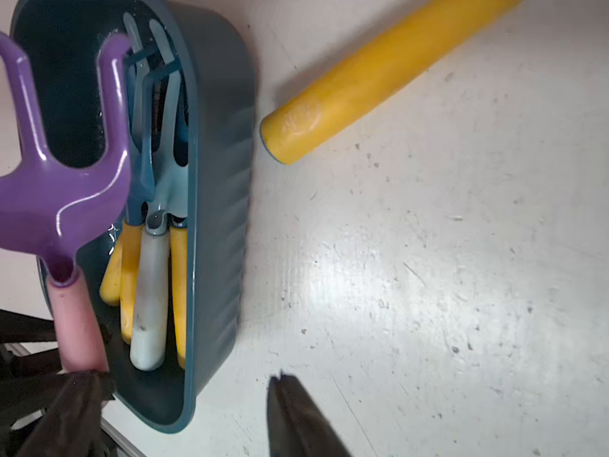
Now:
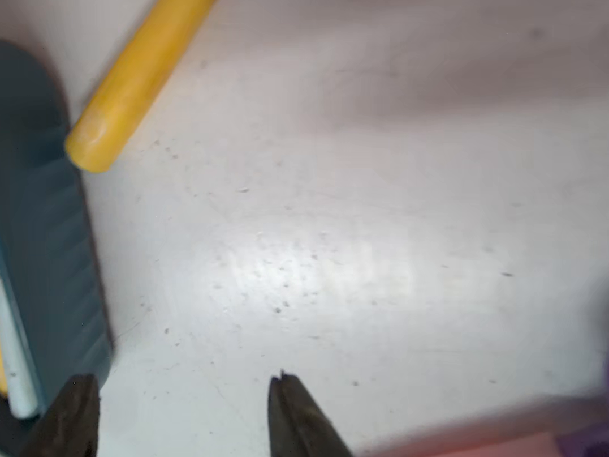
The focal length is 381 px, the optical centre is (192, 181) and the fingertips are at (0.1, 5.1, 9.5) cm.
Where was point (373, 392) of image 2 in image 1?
out of view
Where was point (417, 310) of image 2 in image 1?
out of view
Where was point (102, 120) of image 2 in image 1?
[316, 114]
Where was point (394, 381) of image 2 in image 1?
out of view
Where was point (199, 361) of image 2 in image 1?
[334, 370]
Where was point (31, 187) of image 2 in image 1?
[222, 164]
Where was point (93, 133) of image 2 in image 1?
[301, 125]
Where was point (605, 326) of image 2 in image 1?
out of view
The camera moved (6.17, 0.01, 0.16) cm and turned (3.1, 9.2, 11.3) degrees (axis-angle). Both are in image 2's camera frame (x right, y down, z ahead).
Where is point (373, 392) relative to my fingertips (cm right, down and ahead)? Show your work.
In image 1: out of view, so can't triangulate
Estimated depth: about 17.4 cm
Right of the camera: about 8.3 cm
Down from the camera: about 9.0 cm
Offset = (right, down, depth) - fingertips = (8.3, 9.0, 17.4) - (0.1, 5.1, 9.5) = (8.2, 3.9, 7.9) cm
Is that point where the fingertips would close? no
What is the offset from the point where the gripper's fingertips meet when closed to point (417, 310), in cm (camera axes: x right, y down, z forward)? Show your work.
In image 1: out of view, so can't triangulate
Estimated depth: about 15.1 cm
Right of the camera: about 8.9 cm
Down from the camera: about 4.8 cm
Offset = (right, down, depth) - fingertips = (8.9, 4.8, 15.1) - (0.1, 5.1, 9.5) = (8.8, -0.3, 5.6) cm
Is that point where the fingertips would close? no
